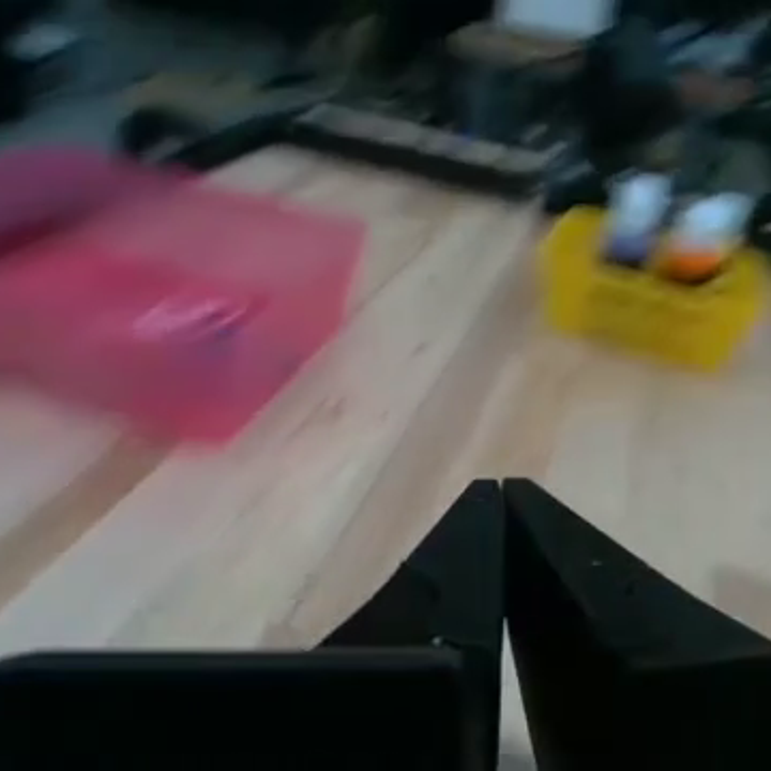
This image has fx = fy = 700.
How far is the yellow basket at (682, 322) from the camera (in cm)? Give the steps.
Physical span: about 14.2 cm
Edge pixels: (543, 262), (757, 317)
Span in the image = sqrt((757 - 543)^2 + (317 - 262)^2) = 221 px
Distance = focal length * physical span / span in the image = 700 * 14.2 / 221 = 45.0 cm
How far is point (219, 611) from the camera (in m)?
0.273
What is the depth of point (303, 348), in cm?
40.8
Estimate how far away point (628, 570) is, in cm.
7.3
